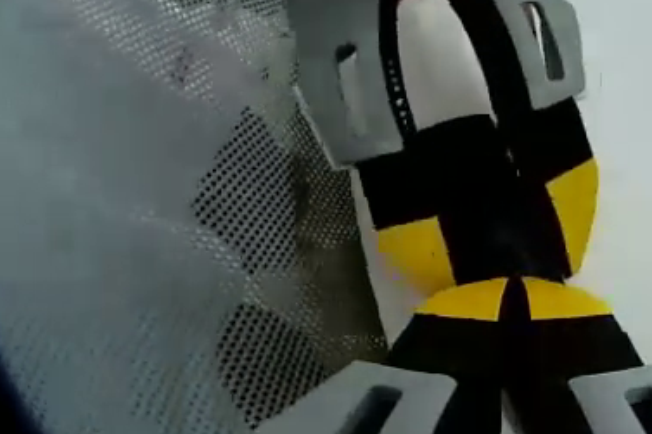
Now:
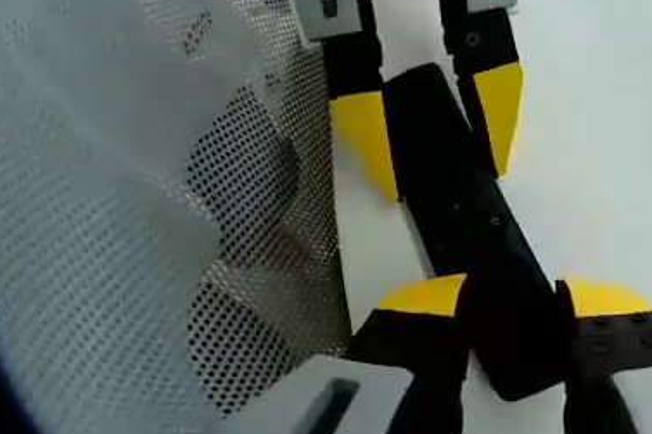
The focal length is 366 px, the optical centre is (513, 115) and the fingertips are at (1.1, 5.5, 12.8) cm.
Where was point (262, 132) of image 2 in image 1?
[271, 152]
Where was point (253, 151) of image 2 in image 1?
[264, 172]
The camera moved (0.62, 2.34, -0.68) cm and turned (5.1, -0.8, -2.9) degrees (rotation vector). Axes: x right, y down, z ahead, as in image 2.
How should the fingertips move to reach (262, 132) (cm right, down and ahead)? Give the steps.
Match in image 1: (271, 152)
Lens distortion: too large to triangulate
Depth ≈ 15.4 cm
Right of the camera ≈ -12.8 cm
Down from the camera ≈ 0.9 cm
Offset = (right, down, depth) - fingertips = (-12.8, 0.9, 15.4) - (1.1, 5.5, 12.8) = (-13.9, -4.6, 2.6) cm
Between the fingers? no
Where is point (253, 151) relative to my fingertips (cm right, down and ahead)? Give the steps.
Match in image 1: (264, 172)
Lens distortion: too large to triangulate
Depth ≈ 14.6 cm
Right of the camera ≈ -12.8 cm
Down from the camera ≈ 1.8 cm
Offset = (right, down, depth) - fingertips = (-12.8, 1.8, 14.6) - (1.1, 5.5, 12.8) = (-13.9, -3.7, 1.8) cm
Between the fingers? no
